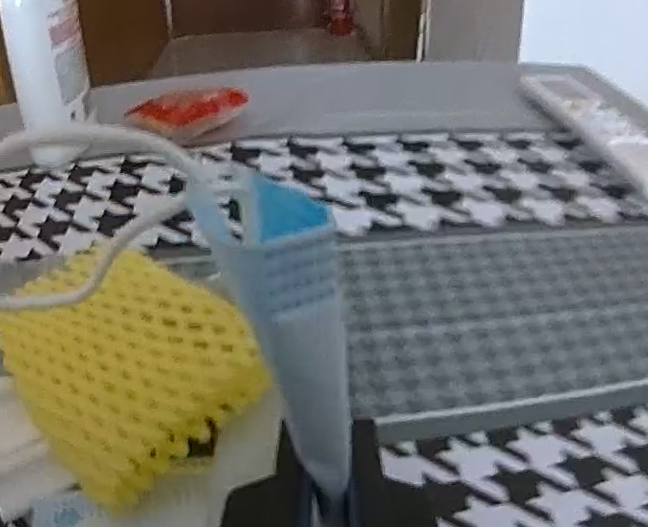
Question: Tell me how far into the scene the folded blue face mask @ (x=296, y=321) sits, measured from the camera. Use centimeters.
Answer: 8.3 cm

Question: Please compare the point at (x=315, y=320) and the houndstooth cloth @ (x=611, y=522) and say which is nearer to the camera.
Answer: the point at (x=315, y=320)

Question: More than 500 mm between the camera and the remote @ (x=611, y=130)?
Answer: no

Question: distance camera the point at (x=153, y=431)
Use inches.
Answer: 5.8 in

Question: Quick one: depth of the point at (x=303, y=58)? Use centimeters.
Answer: 309.4 cm

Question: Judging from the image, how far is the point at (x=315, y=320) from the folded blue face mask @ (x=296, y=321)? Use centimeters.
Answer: 0.3 cm

